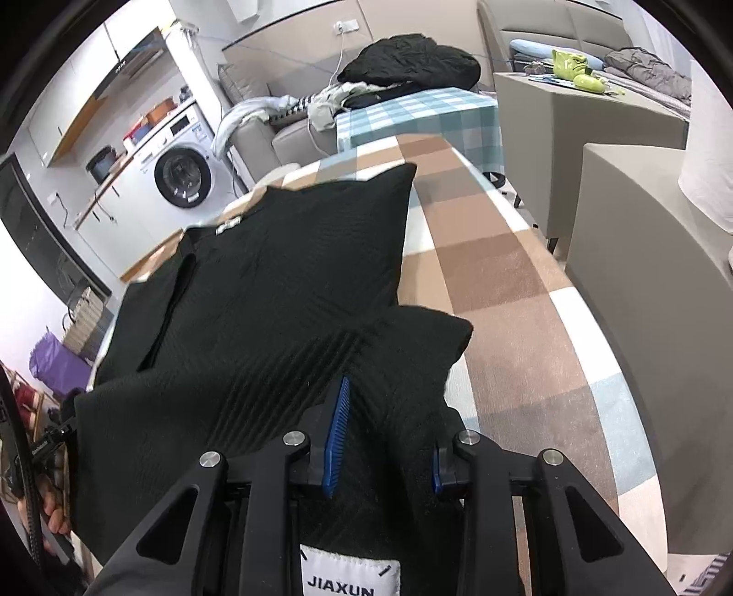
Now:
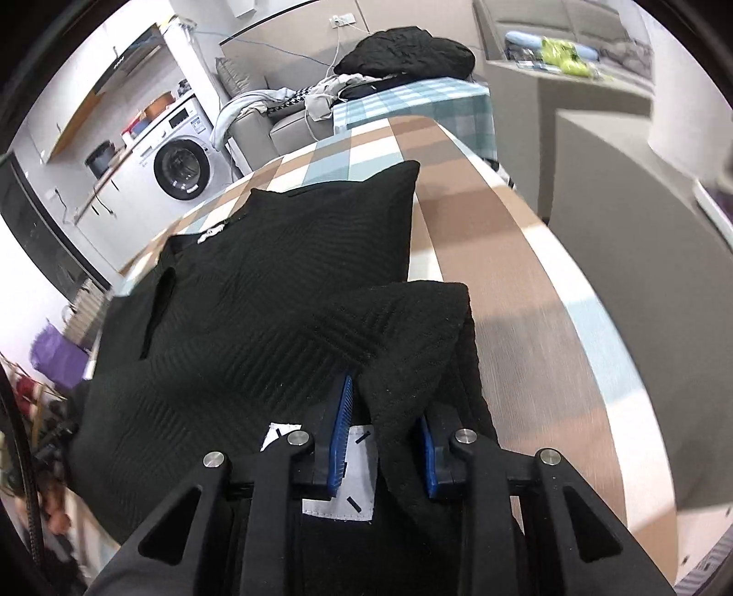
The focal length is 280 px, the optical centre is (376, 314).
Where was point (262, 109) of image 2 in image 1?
[264, 117]
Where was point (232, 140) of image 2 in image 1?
[233, 149]
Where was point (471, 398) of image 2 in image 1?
hidden
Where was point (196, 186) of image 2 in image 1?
[197, 194]
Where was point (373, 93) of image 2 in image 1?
[377, 102]
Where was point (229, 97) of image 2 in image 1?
[231, 105]
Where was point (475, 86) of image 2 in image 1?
[482, 97]
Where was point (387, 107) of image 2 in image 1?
[392, 119]
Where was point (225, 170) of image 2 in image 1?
[227, 179]
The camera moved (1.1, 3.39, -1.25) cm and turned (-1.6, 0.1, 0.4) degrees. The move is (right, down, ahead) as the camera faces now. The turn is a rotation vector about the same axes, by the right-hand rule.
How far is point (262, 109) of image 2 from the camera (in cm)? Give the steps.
Same point in image 1: (264, 117)
Lens distortion: too large to triangulate
Estimated depth ≈ 118.7 cm
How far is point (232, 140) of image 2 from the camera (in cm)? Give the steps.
Same point in image 1: (233, 149)
Lens distortion: too large to triangulate
Estimated depth ≈ 128.5 cm
